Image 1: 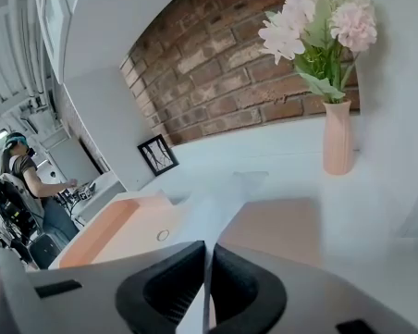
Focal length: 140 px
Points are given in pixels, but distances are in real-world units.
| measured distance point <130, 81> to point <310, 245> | 87.3 cm |
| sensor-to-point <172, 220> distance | 29.5 cm |
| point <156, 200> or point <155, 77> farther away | point <155, 77> |
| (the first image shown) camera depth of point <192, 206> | 31.5 cm |
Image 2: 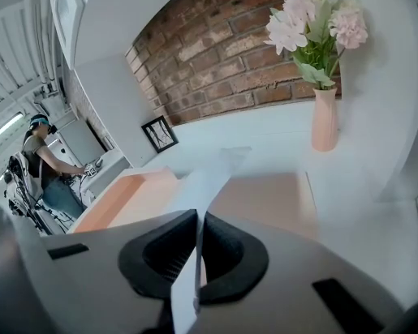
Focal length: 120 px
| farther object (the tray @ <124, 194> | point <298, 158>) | the tray @ <124, 194> |
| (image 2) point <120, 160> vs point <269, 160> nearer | point <269, 160> |
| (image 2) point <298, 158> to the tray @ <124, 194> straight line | 49.3 cm |
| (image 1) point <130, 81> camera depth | 59.2 cm |
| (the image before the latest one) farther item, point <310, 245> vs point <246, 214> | point <246, 214> |
